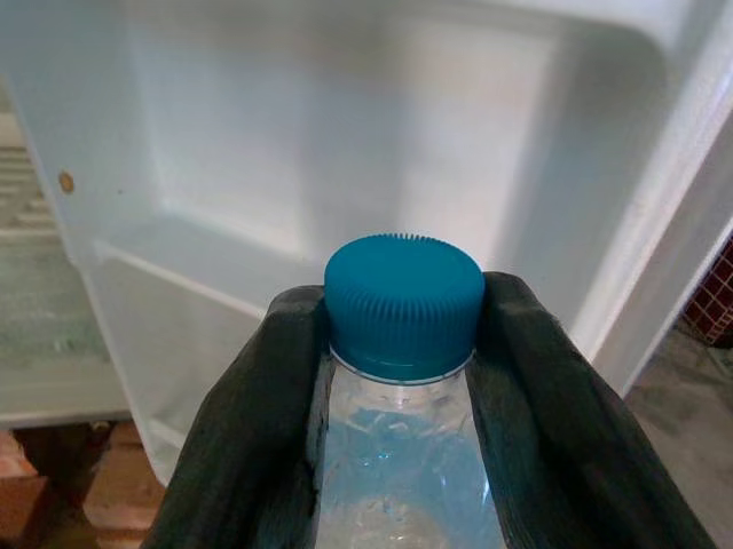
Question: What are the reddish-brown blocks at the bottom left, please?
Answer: They look like bricks.

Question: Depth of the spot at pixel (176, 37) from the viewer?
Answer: I'd say 28.6 centimetres.

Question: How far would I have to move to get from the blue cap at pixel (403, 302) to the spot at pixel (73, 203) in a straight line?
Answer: Around 32.9 centimetres, point to point.

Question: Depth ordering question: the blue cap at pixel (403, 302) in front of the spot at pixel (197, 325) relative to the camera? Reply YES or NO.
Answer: YES.

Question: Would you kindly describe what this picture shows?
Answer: Two dark gripper fingers hold a clear plastic bottle with a blue cap in front of a white, shelved surface that looks like the inside of an open refrigerator door.

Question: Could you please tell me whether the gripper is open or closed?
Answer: The gripper is partly open, with its fingers closed around an object.

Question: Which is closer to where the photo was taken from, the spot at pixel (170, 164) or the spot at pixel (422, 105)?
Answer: It's the spot at pixel (422, 105).

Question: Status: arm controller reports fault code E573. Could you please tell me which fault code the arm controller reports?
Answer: The arm controller reports fault code E573.

